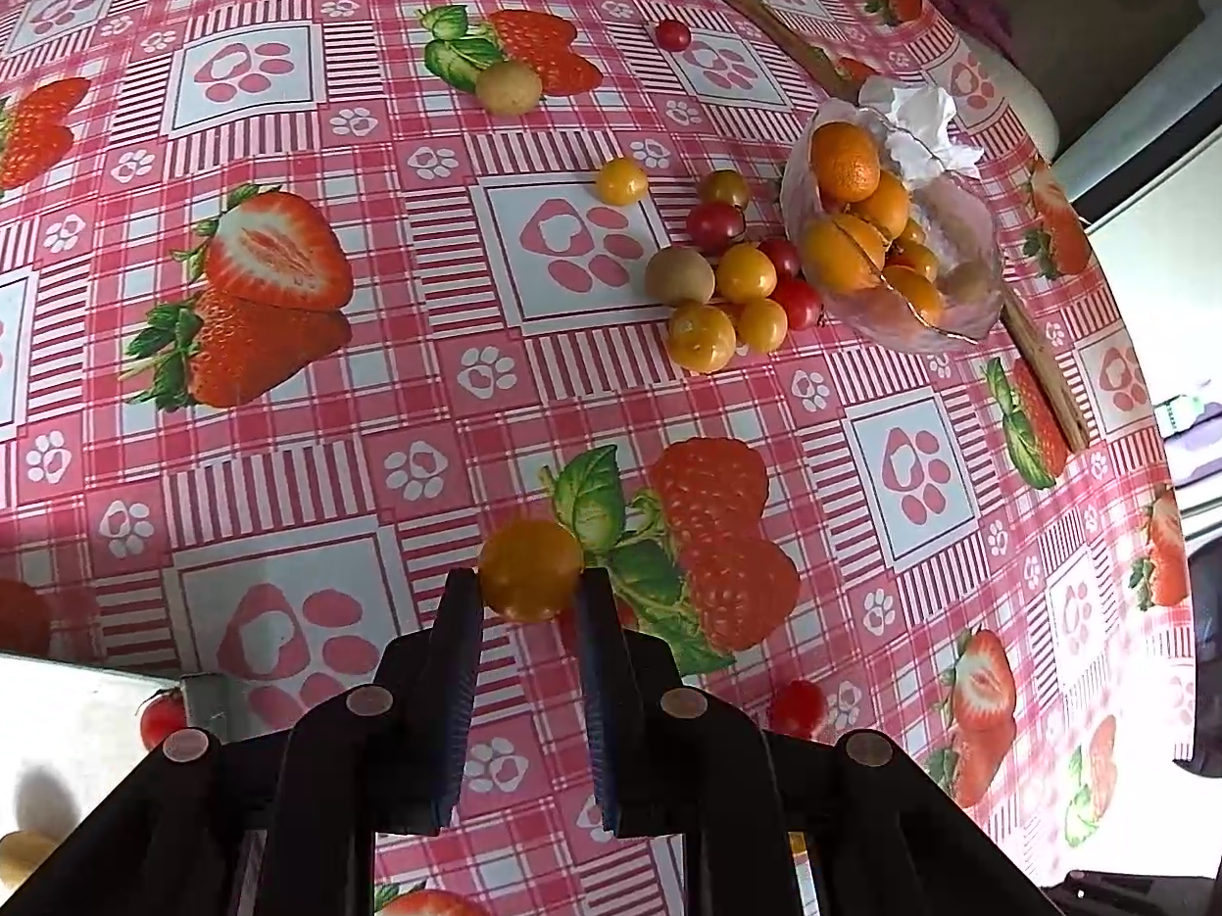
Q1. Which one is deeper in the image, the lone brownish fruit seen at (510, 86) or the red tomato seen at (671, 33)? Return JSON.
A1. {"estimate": "red tomato"}

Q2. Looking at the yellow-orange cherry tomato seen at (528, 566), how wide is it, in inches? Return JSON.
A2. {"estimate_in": 0.8}

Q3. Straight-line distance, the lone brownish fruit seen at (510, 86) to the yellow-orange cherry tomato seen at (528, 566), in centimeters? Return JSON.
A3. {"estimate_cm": 19.6}

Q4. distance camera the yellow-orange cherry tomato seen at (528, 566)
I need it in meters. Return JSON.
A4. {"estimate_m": 0.116}

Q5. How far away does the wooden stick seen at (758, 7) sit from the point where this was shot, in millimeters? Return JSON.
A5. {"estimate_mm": 315}

